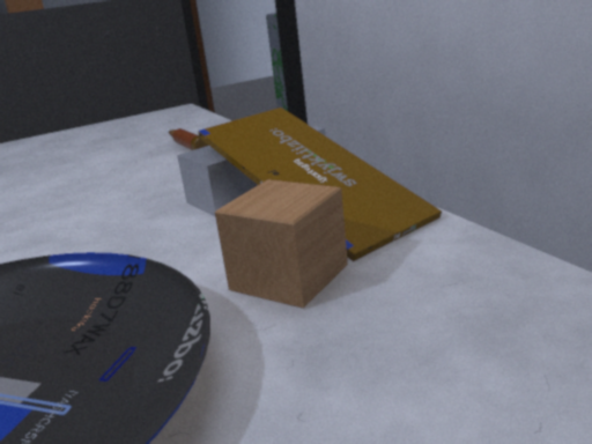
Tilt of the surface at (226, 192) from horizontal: 90°
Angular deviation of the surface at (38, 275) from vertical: 58°
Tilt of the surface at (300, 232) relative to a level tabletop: 89°
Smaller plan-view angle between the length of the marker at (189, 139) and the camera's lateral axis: 57°
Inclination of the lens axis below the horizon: 24°
